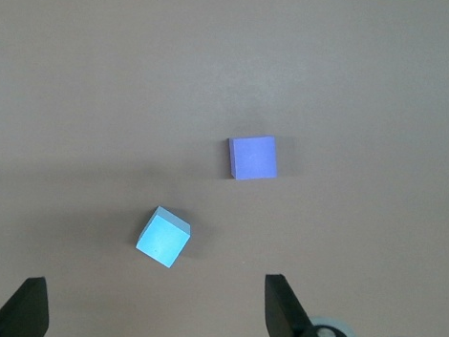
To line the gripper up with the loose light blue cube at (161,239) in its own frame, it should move 14 mm to the left and 119 mm down.
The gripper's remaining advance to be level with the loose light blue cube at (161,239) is 369 mm.
